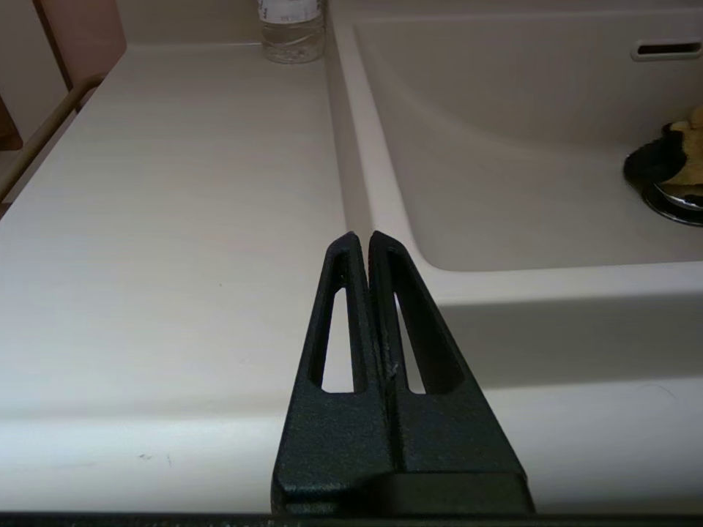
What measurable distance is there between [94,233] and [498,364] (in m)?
0.24

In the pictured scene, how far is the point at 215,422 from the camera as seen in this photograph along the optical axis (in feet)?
0.62

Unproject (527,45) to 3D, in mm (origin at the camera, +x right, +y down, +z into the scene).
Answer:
(156, -194, 434)

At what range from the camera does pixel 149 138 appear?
366 mm

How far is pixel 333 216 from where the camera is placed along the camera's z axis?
0.984 ft

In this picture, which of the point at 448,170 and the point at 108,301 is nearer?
the point at 108,301

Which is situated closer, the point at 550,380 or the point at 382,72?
the point at 550,380

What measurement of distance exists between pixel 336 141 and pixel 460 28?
0.17 m

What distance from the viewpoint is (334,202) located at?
311mm

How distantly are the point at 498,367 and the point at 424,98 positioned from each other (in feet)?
1.08

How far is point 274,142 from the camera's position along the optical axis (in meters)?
0.37

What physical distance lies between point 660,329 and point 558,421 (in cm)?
5.0

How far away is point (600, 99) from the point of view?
0.46m

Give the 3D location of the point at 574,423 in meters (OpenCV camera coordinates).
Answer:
(0.086, 0.062, 0.187)

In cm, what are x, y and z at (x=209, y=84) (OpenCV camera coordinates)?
(-13.6, -17.1, 44.7)

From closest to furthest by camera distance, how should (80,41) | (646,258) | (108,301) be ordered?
(108,301) → (646,258) → (80,41)

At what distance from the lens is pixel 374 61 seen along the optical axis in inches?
16.87

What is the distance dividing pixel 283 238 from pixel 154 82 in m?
0.27

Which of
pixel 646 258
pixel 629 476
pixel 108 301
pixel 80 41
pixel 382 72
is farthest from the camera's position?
pixel 80 41

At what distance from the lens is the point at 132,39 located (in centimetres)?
51.5

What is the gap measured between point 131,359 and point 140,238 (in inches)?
3.58

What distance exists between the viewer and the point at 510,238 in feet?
1.20
